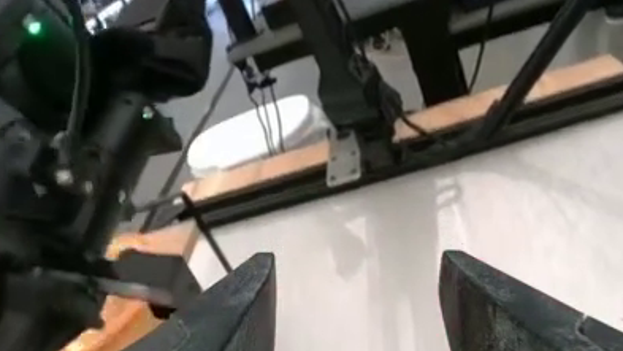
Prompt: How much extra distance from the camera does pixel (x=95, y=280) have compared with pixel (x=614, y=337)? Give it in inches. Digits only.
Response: 8.0

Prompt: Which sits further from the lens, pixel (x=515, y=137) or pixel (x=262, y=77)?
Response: pixel (x=262, y=77)

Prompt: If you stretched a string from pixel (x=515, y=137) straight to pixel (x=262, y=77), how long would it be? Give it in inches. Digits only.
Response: 24.0

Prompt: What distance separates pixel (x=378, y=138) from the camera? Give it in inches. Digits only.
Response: 28.4

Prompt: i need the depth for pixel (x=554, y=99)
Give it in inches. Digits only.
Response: 27.5

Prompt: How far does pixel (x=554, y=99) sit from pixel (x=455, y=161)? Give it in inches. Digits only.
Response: 6.3

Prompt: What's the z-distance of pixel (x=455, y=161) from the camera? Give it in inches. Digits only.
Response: 27.2

